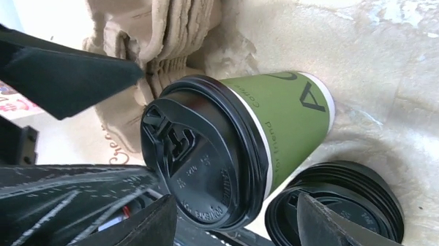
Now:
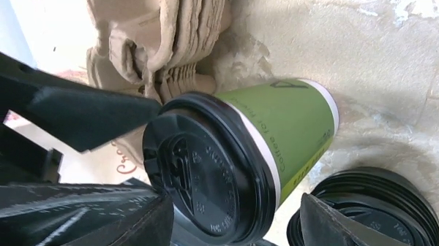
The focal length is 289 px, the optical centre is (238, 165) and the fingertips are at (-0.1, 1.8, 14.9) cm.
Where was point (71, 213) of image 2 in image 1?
[61, 196]
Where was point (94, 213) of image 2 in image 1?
[85, 195]
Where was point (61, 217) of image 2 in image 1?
[50, 202]
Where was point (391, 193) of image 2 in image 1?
[361, 185]
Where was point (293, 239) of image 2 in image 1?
[271, 227]
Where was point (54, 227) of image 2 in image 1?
[43, 212]
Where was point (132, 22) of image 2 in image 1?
[126, 16]
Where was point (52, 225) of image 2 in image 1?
[40, 210]
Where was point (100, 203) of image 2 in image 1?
[93, 183]
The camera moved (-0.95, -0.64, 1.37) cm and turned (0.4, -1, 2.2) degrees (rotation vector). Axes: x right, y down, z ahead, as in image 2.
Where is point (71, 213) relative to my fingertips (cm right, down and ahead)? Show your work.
Same point in image 1: (61, 196)
Lens distortion: small
With the camera's turn undone = (61, 196) rotated by (-0.4, 1, -2.2) degrees = (69, 204)
Parallax in y = 204 - 213 = -9 px, too small to triangulate
Depth ~ 13.9 cm
Right of the camera = (x - centre x) * depth / focal length = (71 - 238) * 13.9 / 289 = -8.0 cm
Down from the camera = (y - centre y) * depth / focal length = (213 - 165) * 13.9 / 289 = 2.3 cm
From the fingertips = (right, down, depth) - fingertips = (-8.0, 2.3, 13.9) - (-0.1, 1.8, 14.9) = (-7.9, 0.5, -1.0) cm
Is that point where the fingertips would close? no
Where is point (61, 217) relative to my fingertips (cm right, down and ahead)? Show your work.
Same point in image 1: (50, 202)
Lens distortion: small
With the camera's turn undone = (50, 202) rotated by (-0.4, 1, -2.2) degrees = (58, 211)
Parallax in y = 211 - 217 = -6 px, too small to triangulate
Depth ~ 14.0 cm
Right of the camera = (x - centre x) * depth / focal length = (61 - 238) * 14.0 / 289 = -8.6 cm
Down from the camera = (y - centre y) * depth / focal length = (217 - 165) * 14.0 / 289 = 2.5 cm
From the fingertips = (right, down, depth) - fingertips = (-8.6, 2.5, 14.0) - (-0.1, 1.8, 14.9) = (-8.5, 0.7, -0.9) cm
Is that point where the fingertips would close? no
